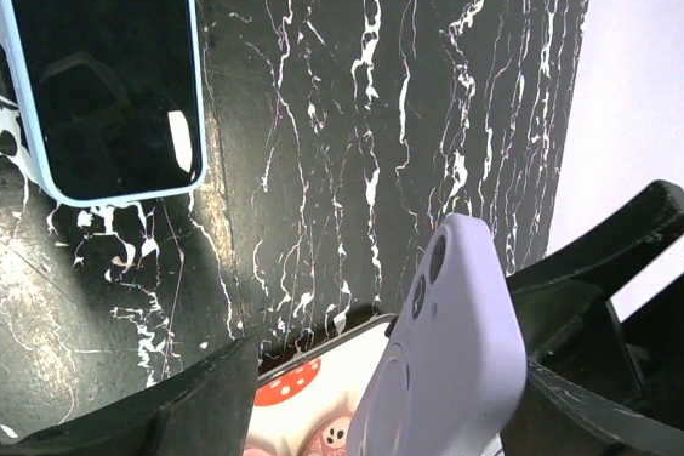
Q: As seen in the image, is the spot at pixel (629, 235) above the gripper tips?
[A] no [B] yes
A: B
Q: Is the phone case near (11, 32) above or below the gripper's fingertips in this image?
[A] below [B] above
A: B
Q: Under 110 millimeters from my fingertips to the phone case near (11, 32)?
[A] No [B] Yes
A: A
